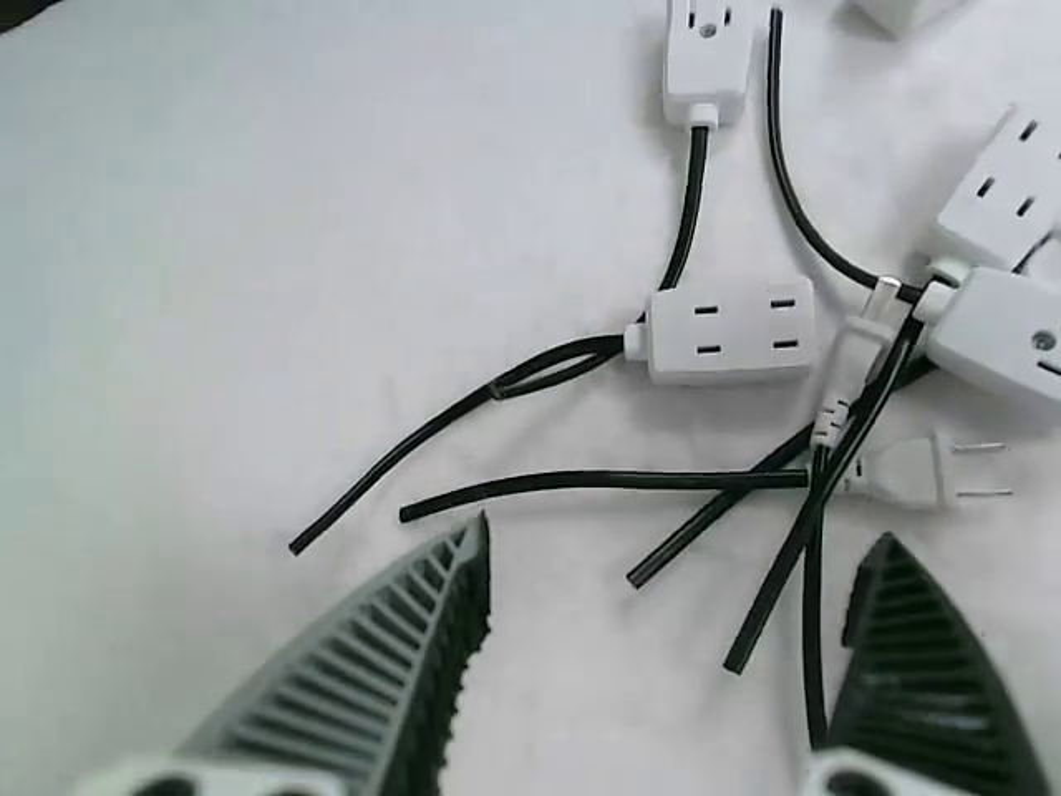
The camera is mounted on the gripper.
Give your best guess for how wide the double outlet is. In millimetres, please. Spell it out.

twenty-seven millimetres

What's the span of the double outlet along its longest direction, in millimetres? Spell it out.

fifty-two millimetres

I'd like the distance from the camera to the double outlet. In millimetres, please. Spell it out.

two hundred seven millimetres

